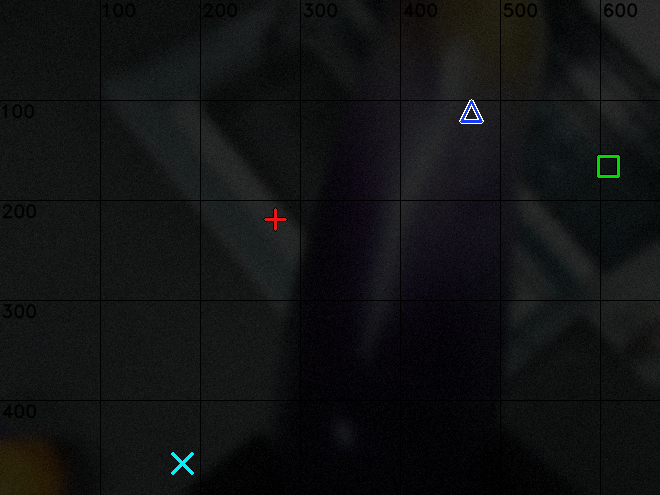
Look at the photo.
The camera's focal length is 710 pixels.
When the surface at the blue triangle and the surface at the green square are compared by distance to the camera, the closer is the surface at the blue triangle.
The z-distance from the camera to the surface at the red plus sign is 44 cm.
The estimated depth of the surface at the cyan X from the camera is 41 cm.
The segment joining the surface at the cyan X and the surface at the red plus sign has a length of 15 cm.
